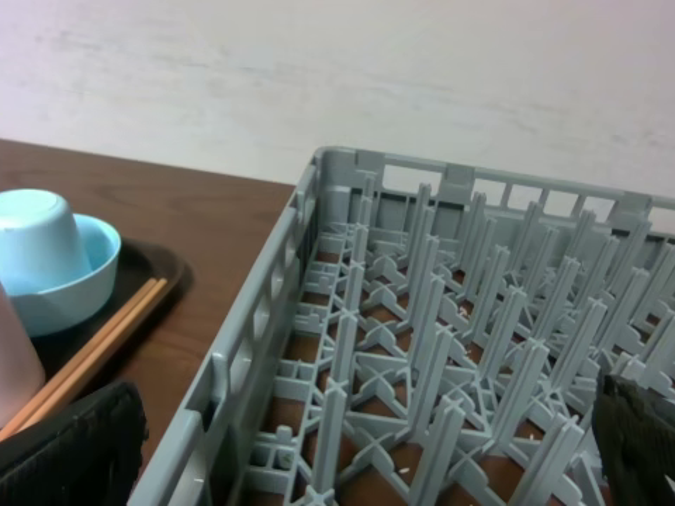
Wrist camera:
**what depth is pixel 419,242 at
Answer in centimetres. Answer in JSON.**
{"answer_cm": 44.7}

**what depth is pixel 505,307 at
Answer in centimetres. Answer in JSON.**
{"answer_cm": 29.9}

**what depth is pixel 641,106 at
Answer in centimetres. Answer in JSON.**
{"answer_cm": 50.5}

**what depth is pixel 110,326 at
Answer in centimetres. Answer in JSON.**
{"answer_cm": 32.9}

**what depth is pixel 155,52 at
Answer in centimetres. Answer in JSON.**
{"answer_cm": 56.9}

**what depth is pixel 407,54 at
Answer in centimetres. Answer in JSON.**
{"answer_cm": 52.3}

